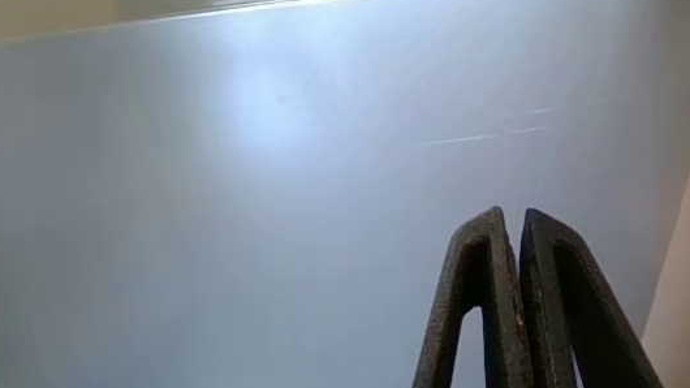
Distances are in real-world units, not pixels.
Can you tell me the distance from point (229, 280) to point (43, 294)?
0.126 m

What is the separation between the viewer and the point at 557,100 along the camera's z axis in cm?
58.7

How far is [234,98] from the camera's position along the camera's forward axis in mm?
534

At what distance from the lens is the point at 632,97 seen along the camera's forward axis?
59.9 cm

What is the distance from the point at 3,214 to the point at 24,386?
0.547ft

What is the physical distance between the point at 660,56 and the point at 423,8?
18.4 centimetres

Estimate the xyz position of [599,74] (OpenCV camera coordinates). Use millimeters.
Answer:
(179, -84, 581)

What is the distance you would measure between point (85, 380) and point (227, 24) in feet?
1.039

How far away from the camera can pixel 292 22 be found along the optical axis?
0.511 metres

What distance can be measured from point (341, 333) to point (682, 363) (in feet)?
1.635

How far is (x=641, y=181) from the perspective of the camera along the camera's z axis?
25.79 inches

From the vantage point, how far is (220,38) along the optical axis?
0.508m

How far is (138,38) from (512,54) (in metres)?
0.233

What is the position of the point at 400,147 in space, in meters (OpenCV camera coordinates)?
(0.039, -0.031, 0.584)

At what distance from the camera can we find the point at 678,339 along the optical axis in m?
0.923

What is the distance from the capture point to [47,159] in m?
0.535

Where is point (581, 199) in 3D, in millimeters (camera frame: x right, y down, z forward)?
(188, 5, 653)

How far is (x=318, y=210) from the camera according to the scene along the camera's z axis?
60.4cm
